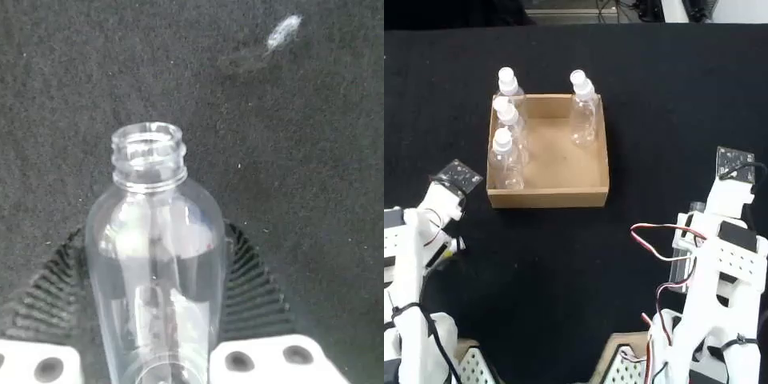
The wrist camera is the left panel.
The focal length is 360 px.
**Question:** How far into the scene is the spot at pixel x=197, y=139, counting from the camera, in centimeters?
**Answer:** 15 cm, roughly.

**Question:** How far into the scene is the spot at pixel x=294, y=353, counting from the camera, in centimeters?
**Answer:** 8 cm, roughly.

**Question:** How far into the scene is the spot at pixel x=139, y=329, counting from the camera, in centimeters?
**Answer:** 11 cm, roughly.

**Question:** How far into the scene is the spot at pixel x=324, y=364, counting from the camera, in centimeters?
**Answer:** 8 cm, roughly.

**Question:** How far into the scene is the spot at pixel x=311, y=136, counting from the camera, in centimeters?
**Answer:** 15 cm, roughly.

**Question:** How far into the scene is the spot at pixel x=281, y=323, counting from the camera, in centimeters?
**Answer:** 9 cm, roughly.

